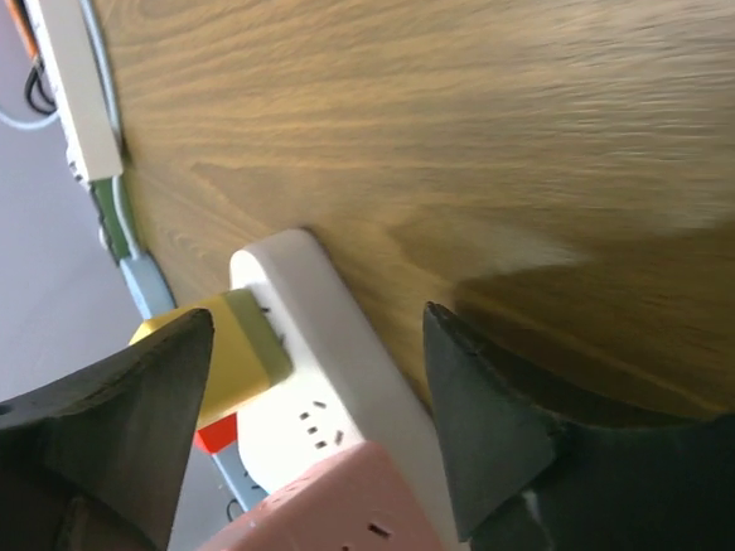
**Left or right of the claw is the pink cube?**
right

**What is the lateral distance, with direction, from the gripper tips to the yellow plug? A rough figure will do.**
left: 3 cm

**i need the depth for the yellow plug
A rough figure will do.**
about 19 cm

